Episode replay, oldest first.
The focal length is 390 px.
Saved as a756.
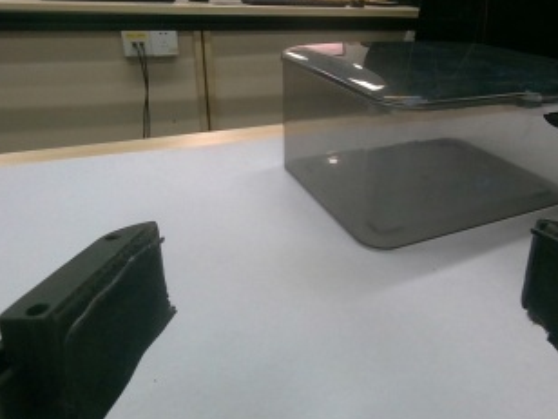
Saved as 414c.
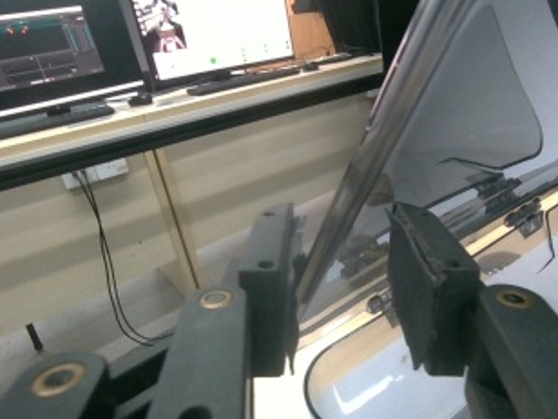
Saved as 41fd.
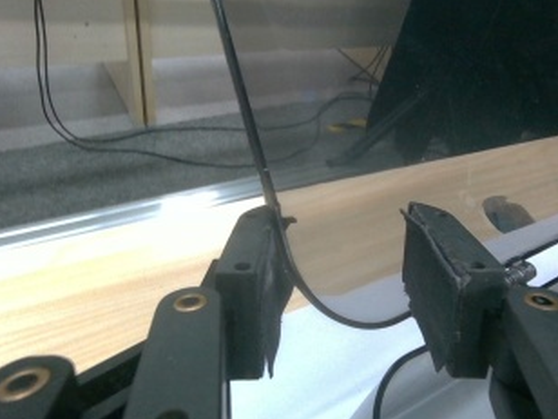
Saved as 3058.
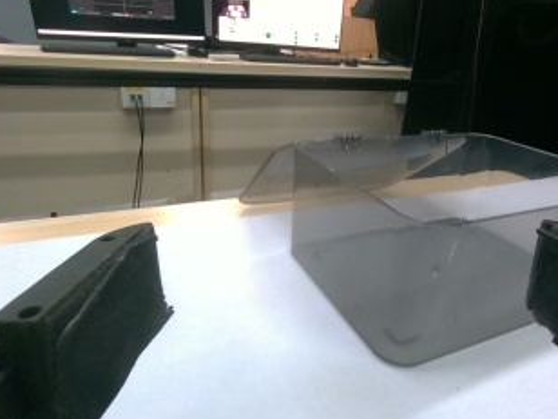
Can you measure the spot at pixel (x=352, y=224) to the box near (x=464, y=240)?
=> 68mm
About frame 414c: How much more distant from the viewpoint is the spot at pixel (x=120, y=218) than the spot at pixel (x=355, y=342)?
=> 1077mm
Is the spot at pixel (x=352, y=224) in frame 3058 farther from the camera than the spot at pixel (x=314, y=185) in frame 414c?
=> no
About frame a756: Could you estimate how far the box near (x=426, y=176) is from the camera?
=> 238mm
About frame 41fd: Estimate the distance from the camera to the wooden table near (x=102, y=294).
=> 213mm
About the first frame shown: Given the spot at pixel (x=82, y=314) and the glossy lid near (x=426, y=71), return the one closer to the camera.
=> the spot at pixel (x=82, y=314)
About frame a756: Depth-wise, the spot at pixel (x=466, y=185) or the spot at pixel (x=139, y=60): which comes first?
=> the spot at pixel (x=466, y=185)
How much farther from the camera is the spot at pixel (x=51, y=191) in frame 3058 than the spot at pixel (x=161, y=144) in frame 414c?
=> 456mm
